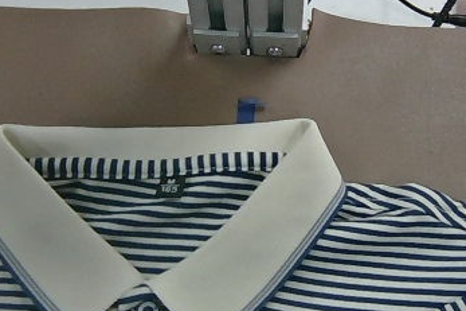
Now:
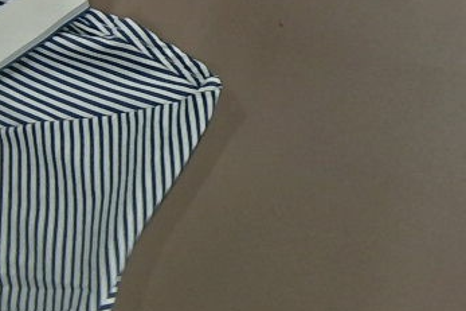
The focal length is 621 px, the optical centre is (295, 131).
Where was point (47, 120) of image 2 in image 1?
out of view
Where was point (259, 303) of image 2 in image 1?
out of view
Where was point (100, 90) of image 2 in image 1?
[406, 284]
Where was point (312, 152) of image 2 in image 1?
out of view
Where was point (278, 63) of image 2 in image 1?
out of view
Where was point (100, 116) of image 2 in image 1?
out of view
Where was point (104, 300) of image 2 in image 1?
out of view
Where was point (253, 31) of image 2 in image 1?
out of view
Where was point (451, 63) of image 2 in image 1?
out of view
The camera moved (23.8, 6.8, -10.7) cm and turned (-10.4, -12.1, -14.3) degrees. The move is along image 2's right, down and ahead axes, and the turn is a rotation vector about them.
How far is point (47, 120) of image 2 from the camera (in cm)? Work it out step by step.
Match in image 1: out of view, so can't triangulate
Estimated depth ≈ 41.1 cm
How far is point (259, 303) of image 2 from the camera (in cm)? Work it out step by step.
Match in image 1: out of view, so can't triangulate
Estimated depth ≈ 37.4 cm
